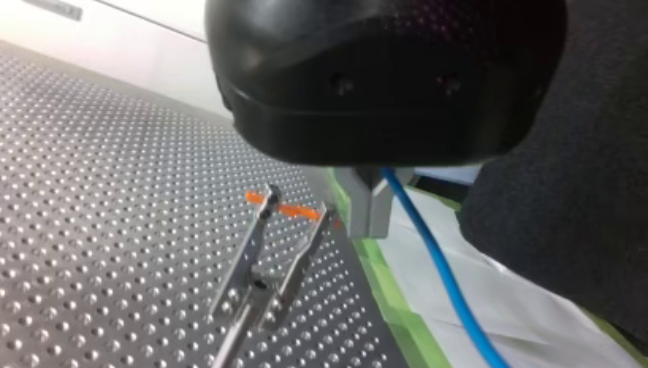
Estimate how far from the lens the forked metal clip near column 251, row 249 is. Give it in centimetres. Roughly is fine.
It's about 19 cm away.
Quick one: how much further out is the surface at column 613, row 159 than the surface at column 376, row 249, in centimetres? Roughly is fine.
13 cm, approximately.
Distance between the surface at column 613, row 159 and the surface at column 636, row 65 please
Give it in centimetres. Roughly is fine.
Around 14 cm, point to point.
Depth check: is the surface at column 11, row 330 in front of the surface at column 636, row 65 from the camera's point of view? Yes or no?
Yes.
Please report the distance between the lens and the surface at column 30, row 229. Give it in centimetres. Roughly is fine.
Depth: 36 cm.
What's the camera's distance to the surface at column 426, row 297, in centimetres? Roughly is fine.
About 54 cm.
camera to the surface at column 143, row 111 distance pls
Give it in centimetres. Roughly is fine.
Roughly 68 cm from the viewpoint.
